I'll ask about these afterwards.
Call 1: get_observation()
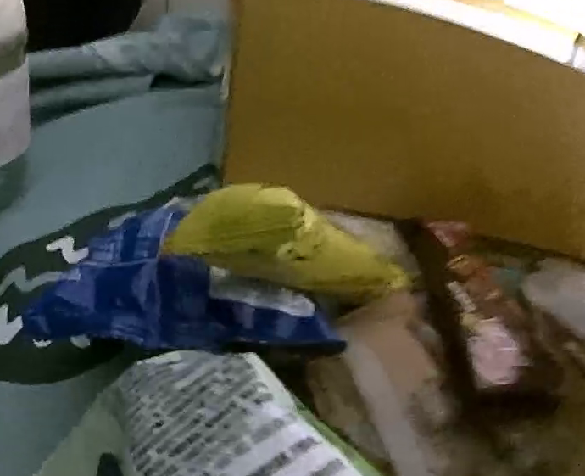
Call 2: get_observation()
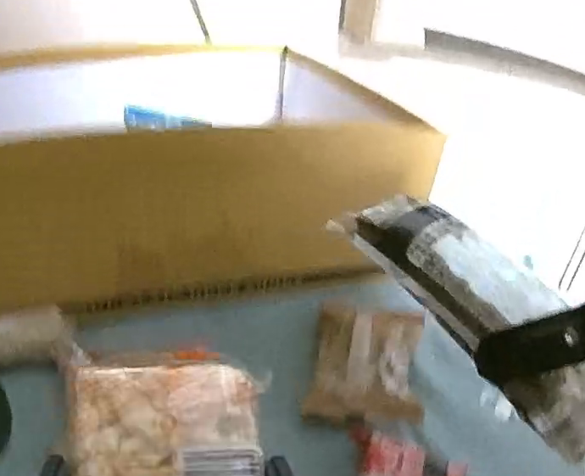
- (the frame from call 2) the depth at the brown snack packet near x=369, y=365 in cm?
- Close to 26.4 cm.
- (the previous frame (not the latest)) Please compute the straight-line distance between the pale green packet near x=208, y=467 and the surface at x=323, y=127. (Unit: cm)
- 17.1 cm
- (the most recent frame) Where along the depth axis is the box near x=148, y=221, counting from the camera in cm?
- Estimated at 26.6 cm.
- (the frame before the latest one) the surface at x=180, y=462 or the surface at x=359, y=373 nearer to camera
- Going with the surface at x=180, y=462.
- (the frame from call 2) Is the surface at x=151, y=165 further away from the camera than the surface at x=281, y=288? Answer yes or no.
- no
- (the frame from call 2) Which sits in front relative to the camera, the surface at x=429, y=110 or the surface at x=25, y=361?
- I'd say the surface at x=25, y=361.
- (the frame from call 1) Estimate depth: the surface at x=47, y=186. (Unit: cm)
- Its depth is about 26.2 cm.
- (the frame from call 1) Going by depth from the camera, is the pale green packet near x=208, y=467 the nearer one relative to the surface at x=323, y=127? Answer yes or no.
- yes
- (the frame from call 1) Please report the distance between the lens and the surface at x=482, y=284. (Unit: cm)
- That's 19.6 cm.
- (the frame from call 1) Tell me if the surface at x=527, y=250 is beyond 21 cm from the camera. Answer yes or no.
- yes
